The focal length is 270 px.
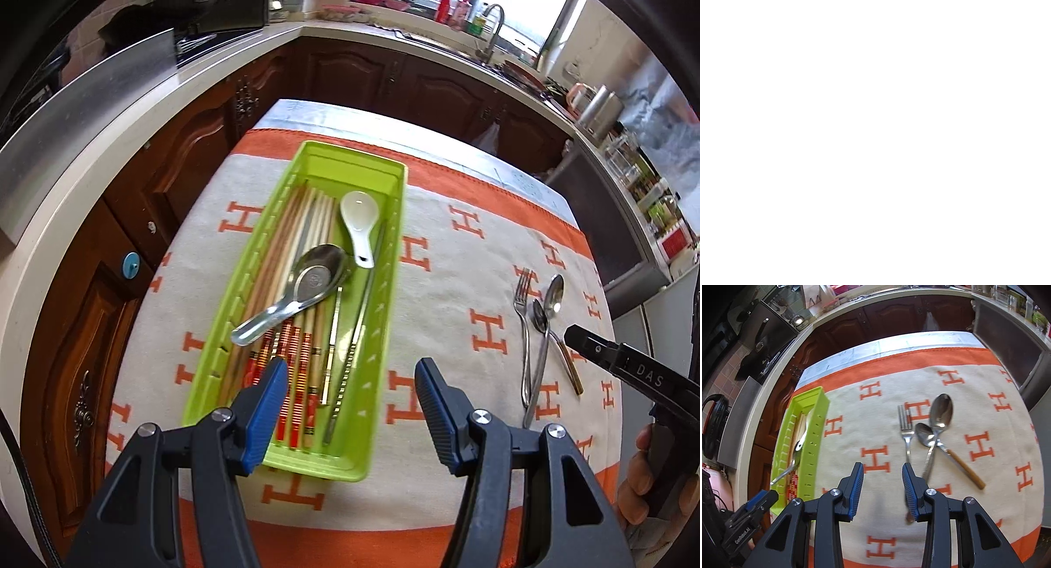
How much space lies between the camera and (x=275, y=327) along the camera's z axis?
0.691 feet

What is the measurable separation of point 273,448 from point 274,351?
0.248 feet

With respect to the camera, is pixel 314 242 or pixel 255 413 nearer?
pixel 255 413

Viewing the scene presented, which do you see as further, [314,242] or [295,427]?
[314,242]

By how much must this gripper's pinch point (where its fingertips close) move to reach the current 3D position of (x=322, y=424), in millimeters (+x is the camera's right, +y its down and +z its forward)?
(-19, 63, 58)

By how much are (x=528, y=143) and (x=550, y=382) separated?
1.017 m

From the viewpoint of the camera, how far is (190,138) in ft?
1.120

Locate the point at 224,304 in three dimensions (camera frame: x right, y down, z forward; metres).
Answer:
(-0.084, 0.005, 0.170)

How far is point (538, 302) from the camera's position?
0.276 meters

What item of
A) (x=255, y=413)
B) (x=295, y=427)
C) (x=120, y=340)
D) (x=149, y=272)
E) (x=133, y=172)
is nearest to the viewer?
(x=255, y=413)

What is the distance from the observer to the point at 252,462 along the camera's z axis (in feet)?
0.217

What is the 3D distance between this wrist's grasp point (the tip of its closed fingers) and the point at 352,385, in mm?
82

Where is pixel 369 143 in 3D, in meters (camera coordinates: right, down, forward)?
(0.033, -0.235, 0.364)

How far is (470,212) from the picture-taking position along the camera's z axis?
0.330 m

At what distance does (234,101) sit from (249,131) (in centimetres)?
20.6

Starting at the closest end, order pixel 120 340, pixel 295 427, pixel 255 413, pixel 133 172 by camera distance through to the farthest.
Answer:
pixel 255 413
pixel 295 427
pixel 133 172
pixel 120 340

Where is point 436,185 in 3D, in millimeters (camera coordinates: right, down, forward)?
(123, -155, 340)

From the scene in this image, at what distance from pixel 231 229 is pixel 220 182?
0.082 m

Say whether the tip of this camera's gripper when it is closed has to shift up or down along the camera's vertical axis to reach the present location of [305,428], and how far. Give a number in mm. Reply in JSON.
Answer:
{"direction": "down", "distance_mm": 63}

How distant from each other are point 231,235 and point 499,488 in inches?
10.89

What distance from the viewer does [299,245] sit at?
0.246 m

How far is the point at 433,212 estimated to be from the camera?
0.311 m

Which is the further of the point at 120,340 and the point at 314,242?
the point at 120,340

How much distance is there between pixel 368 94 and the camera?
2.464 feet

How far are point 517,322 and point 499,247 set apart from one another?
105 mm

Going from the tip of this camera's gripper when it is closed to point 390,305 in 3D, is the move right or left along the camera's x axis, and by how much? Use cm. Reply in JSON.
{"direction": "right", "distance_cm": 3.1}

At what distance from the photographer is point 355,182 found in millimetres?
300
